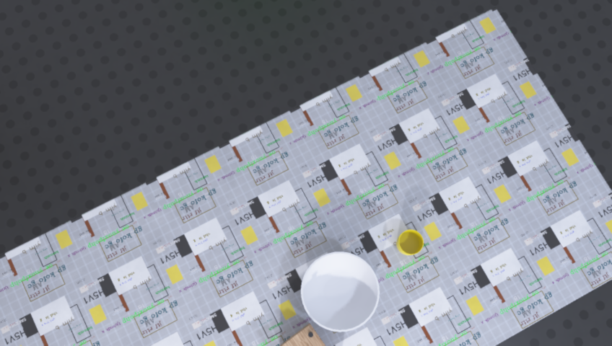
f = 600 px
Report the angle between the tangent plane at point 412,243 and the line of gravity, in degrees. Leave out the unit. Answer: 90
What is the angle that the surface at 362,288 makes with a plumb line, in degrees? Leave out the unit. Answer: 52
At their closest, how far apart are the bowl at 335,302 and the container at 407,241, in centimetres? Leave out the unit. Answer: 7
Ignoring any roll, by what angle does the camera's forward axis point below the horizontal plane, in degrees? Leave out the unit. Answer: 79
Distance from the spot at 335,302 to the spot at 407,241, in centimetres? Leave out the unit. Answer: 17
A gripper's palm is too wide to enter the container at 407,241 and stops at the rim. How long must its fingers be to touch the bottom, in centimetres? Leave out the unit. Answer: 3
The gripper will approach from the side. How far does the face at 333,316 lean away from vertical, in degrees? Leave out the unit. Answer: 51
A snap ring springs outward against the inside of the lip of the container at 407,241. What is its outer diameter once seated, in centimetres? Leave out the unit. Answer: 4
